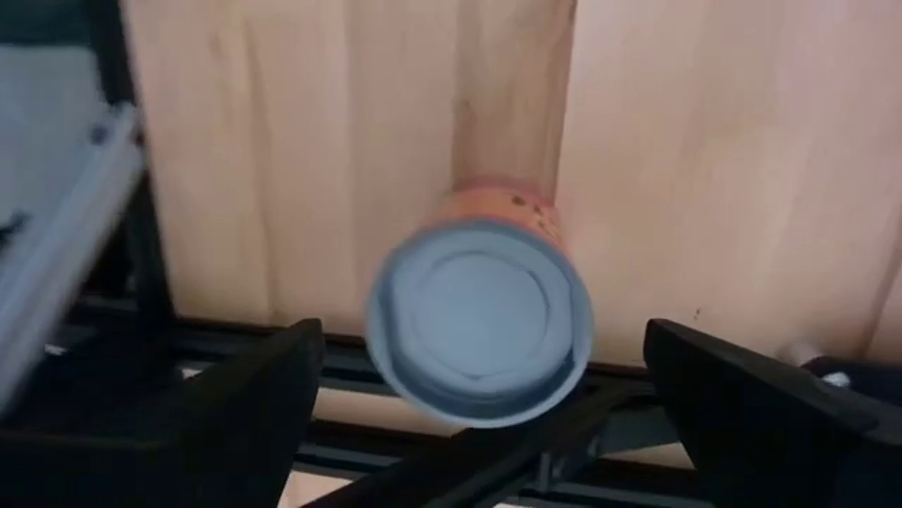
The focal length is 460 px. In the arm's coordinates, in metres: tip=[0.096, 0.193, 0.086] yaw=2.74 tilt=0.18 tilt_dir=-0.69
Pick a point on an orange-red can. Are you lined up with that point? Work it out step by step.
Orange-red can: at (481, 313)
Where the gripper would land: (496, 310)
Error right in the picture ≈ -0.004 m
Error up in the picture ≈ -0.001 m
Picture right, in the arm's axes = (cos(yaw), sin(yaw)) = (cos(2.74), sin(2.74)) = (-0.920, 0.391)
Picture up, in the arm's axes = (-sin(yaw), cos(yaw)) = (-0.391, -0.920)
Move = error right · picture right + error up · picture up = -0.004 · (-0.920, 0.391) + (-0.001) · (-0.391, -0.920) = (0.004, -0.001) m
New position = tip + move = (0.096, 0.193) + (0.004, -0.001) = (0.100, 0.192) m
Length of the move = √(0.004² + (-0.001)²) = 0.004 m
Lined up (within 0.02 m)? 0.004 < 0.02, so yes
